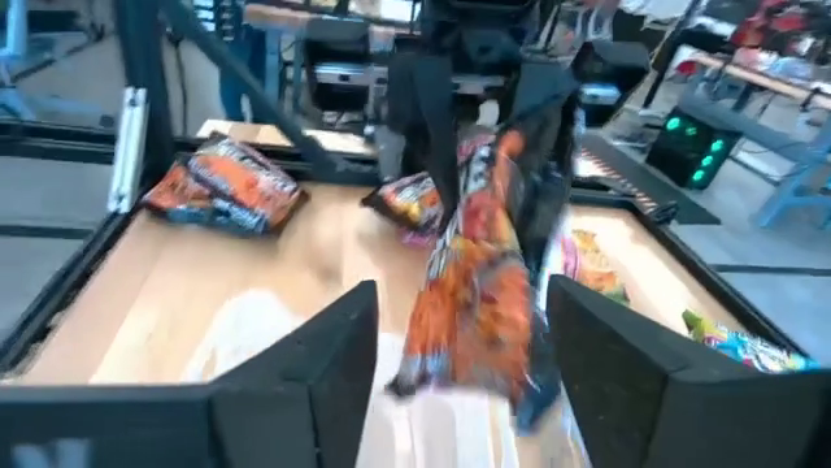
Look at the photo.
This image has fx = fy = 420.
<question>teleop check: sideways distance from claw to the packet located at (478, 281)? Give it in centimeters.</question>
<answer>Right: 1.0 cm.</answer>
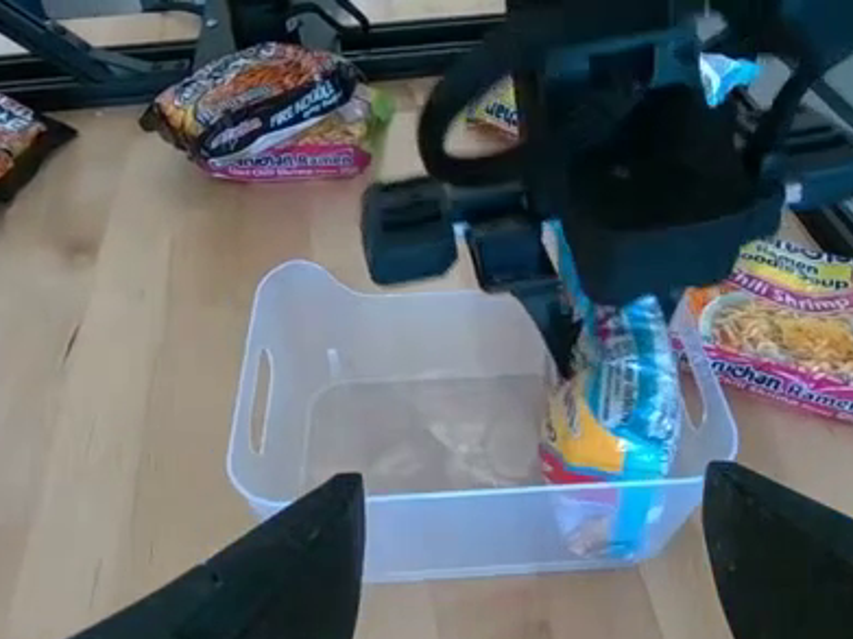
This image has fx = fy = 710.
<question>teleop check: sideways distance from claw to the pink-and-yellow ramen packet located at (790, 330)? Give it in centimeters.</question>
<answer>Right: 16.4 cm.</answer>
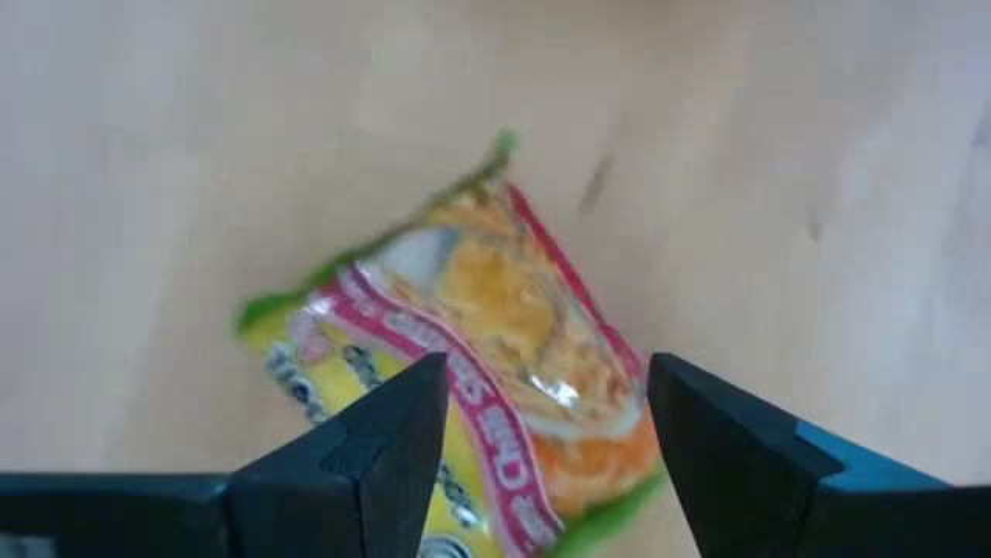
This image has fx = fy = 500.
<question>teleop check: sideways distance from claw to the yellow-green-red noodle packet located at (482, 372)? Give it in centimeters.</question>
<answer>Left: 1.6 cm.</answer>
